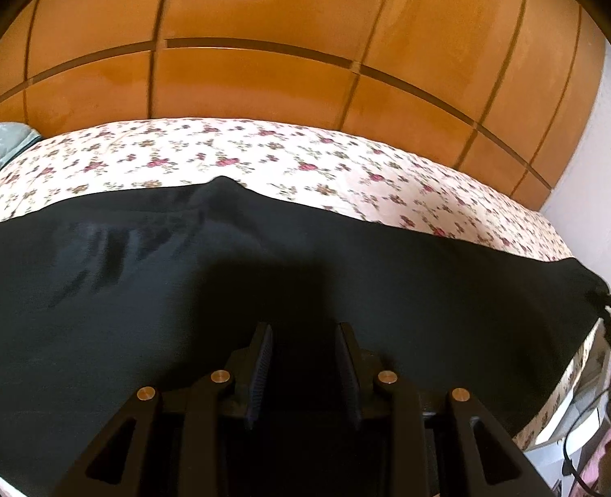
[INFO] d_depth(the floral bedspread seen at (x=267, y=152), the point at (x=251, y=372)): 24.4 cm
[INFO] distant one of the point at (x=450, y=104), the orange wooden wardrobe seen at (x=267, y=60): the point at (x=450, y=104)
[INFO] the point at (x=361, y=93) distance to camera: 44.0 cm
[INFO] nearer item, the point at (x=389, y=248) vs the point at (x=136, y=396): the point at (x=136, y=396)
